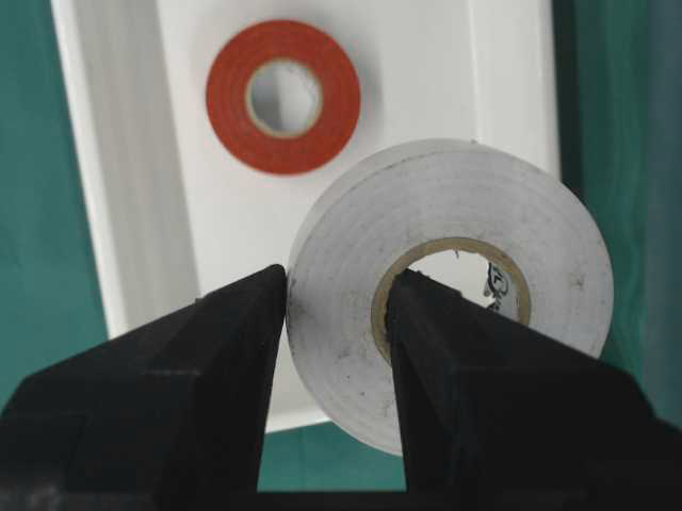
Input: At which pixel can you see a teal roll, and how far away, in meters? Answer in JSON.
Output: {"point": null, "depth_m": null}
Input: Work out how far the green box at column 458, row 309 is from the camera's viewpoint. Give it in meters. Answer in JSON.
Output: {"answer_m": null}
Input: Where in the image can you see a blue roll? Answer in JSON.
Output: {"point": null}
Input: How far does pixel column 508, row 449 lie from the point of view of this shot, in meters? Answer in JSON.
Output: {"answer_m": 0.078}
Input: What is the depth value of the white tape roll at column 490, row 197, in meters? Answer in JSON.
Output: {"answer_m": 0.138}
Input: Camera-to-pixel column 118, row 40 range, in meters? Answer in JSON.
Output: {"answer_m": 0.316}
